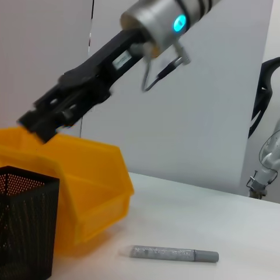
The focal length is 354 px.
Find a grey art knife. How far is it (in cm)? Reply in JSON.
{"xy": [174, 254], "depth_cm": 45.4}
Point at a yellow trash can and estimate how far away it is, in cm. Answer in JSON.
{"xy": [92, 186], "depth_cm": 53.4}
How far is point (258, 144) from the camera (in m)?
2.425
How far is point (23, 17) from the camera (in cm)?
62.2
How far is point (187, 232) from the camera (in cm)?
54.7
